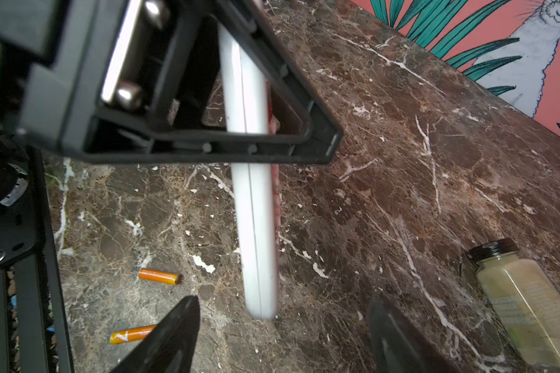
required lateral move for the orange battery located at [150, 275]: left
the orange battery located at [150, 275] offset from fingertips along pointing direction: 12 cm
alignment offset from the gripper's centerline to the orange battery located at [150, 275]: left by 14 cm, down by 11 cm
